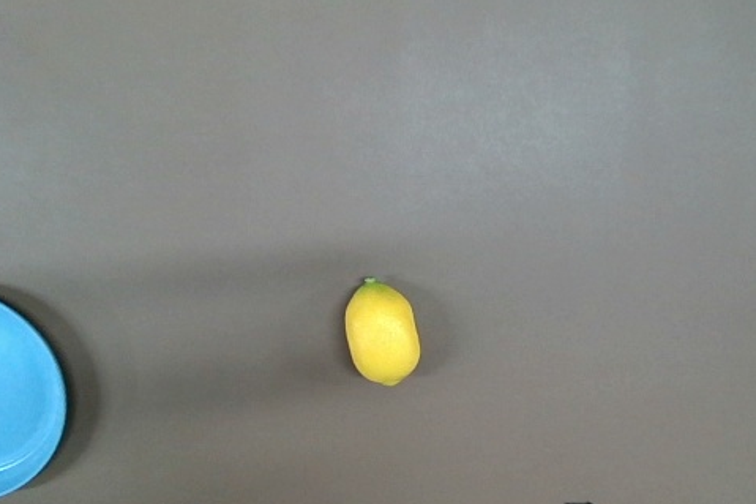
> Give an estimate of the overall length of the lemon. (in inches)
3.6 inches
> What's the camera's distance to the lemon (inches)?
19.4 inches
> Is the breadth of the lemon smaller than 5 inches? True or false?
true
